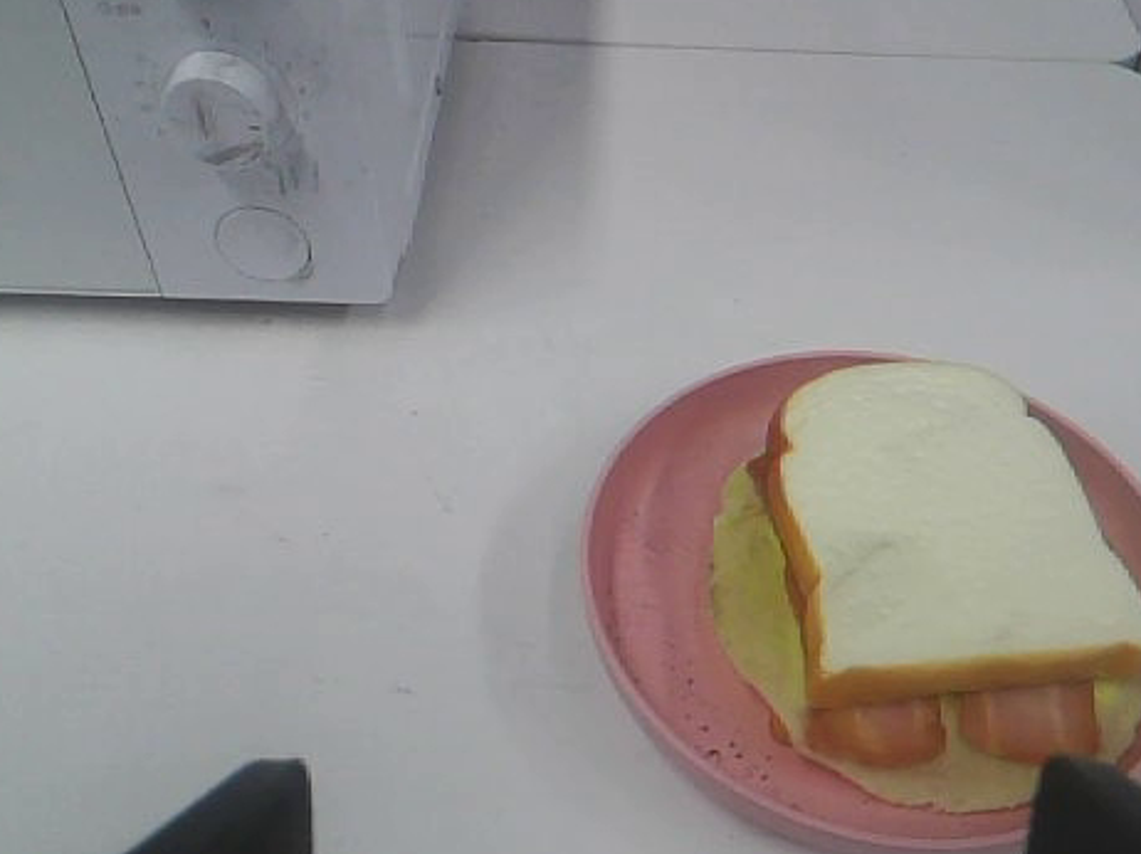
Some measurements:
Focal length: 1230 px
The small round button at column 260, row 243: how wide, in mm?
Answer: 35 mm
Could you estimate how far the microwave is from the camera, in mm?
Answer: 454 mm
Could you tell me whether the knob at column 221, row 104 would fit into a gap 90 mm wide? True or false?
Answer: True
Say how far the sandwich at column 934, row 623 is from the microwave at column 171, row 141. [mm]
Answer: 322 mm
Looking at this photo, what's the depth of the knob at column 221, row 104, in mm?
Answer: 425 mm
